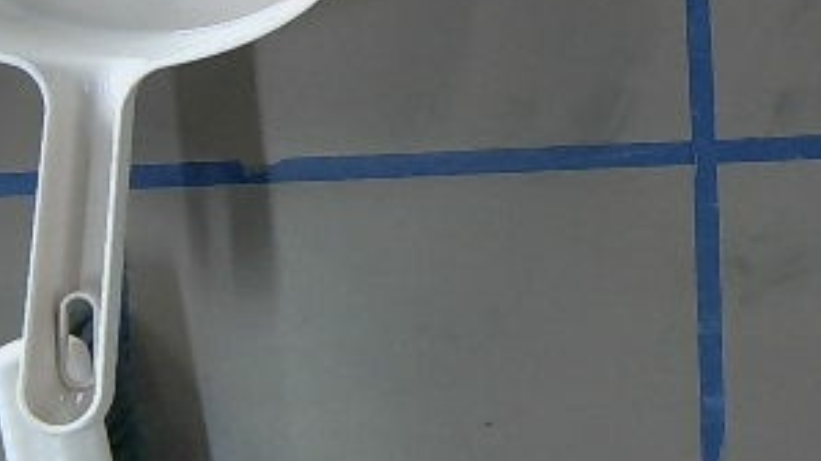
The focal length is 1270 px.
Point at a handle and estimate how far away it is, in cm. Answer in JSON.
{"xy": [89, 108], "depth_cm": 45.6}
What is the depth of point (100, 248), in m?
0.450
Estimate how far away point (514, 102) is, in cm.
51.9
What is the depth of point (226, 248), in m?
0.522
